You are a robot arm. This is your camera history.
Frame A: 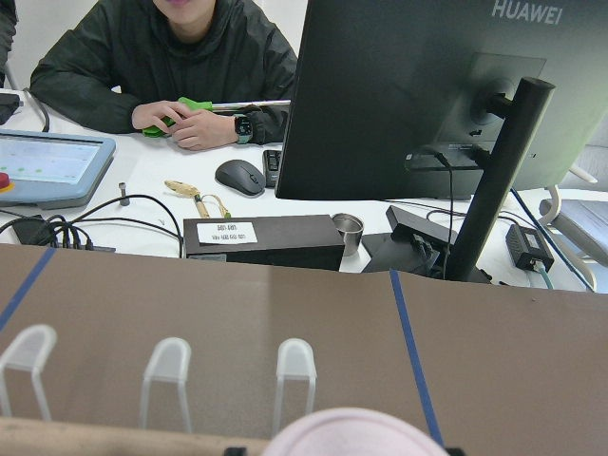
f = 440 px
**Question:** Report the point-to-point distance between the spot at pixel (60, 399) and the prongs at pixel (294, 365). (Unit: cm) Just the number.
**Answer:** 24.2

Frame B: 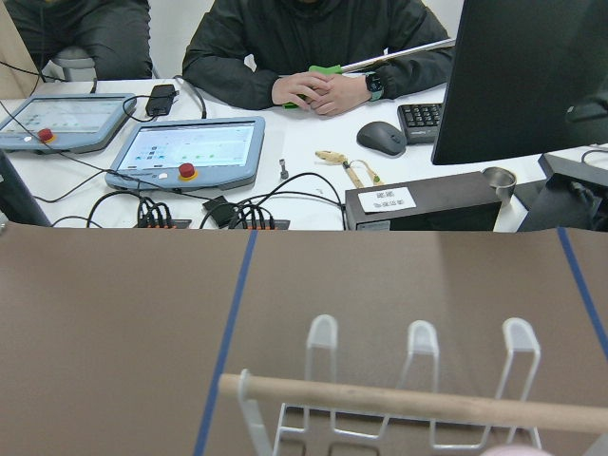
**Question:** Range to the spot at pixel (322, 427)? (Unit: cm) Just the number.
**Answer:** 40.7

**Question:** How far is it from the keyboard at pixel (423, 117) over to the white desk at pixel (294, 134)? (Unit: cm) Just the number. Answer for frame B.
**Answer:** 28.0

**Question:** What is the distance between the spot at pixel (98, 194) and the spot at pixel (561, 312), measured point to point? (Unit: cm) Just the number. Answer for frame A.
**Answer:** 73.2

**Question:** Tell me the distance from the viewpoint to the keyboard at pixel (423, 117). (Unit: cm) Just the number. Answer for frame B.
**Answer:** 94.2

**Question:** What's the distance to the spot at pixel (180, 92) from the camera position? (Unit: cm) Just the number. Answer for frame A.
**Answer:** 106.9

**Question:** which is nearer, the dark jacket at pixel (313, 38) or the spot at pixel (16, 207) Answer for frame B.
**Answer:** spot at pixel (16, 207)

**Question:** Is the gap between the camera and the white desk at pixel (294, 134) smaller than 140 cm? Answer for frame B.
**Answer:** Yes

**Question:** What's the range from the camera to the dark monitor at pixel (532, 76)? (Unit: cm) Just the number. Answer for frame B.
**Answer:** 53.9

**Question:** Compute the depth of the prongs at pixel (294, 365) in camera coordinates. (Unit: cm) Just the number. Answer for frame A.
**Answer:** 22.9

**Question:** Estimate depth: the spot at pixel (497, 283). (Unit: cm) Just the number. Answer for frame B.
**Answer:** 51.3

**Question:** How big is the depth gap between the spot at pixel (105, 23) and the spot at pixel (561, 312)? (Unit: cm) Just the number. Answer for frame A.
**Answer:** 44.2

